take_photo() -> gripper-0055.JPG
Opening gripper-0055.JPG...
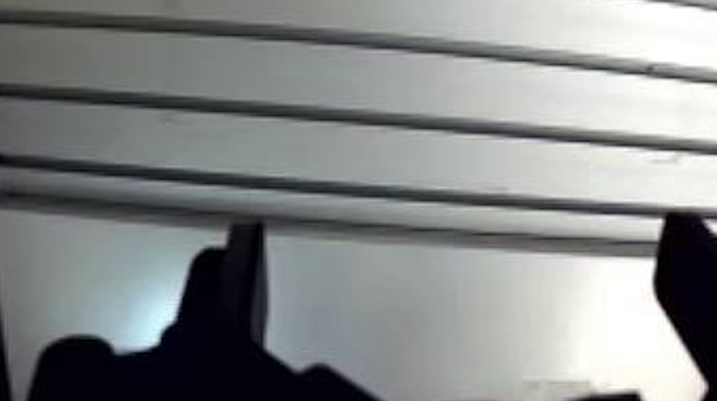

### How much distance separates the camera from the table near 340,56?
Approximately 19.5 in

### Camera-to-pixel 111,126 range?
Approximately 20.1 in

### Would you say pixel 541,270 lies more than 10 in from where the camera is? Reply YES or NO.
YES

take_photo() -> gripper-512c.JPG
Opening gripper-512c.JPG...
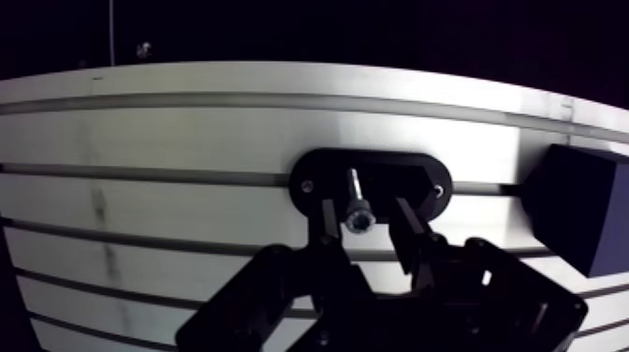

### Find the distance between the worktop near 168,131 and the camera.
Approximately 8.6 in

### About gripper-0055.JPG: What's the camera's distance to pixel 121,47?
Approximately 19.2 in

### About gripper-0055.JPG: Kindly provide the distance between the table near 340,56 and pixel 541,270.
Approximately 8.0 in

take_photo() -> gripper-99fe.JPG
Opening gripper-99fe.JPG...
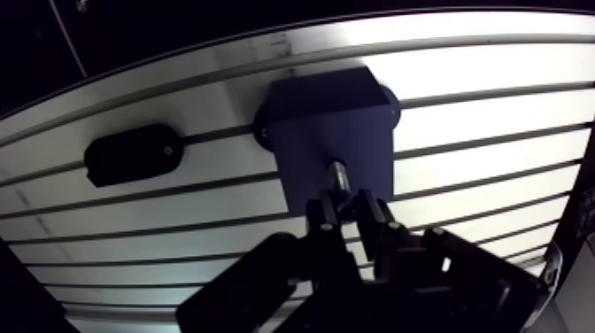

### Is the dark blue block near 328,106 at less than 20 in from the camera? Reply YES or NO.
YES

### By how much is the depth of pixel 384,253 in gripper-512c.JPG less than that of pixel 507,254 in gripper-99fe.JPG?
5.5 in

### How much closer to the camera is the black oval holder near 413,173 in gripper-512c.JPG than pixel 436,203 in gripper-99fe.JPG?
4.4 in

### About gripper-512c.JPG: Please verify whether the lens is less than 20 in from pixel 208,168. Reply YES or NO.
YES

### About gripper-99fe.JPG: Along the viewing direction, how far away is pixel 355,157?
Approximately 8.2 in

